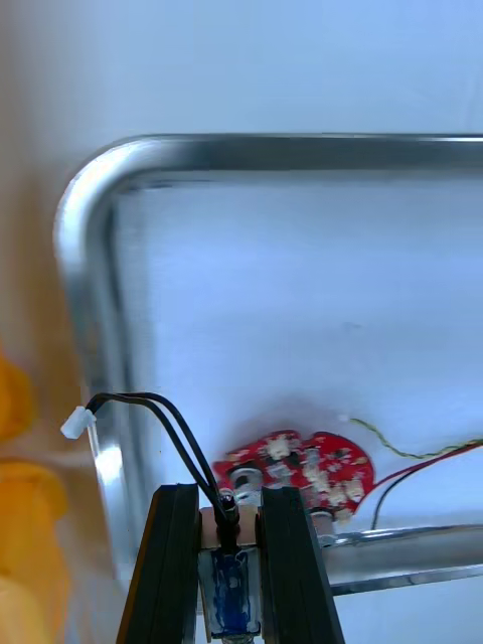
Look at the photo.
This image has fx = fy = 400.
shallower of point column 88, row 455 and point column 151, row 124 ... point column 151, row 124
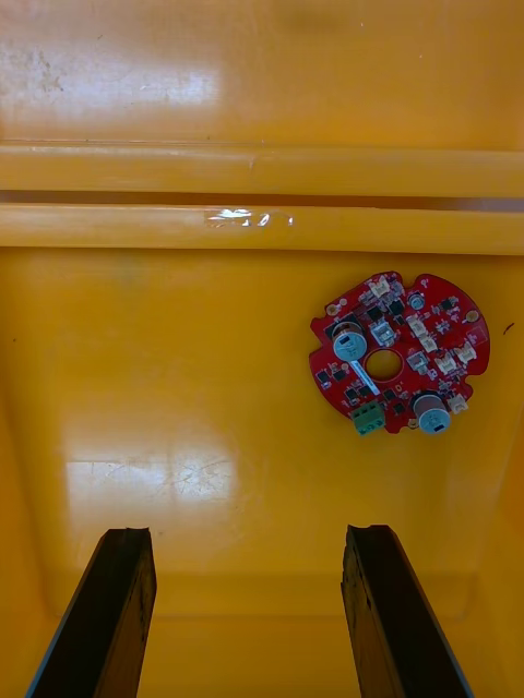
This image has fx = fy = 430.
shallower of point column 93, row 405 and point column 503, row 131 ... point column 503, row 131
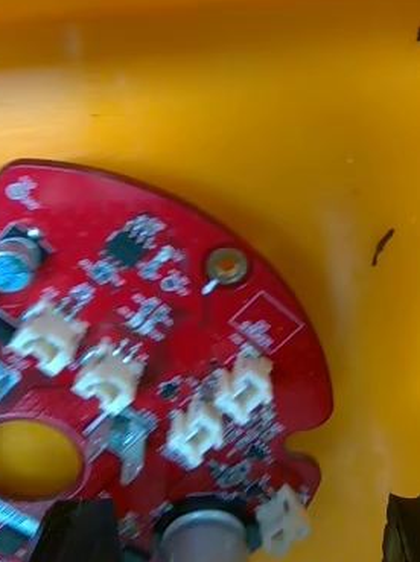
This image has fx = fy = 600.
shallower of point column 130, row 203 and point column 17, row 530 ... point column 130, row 203
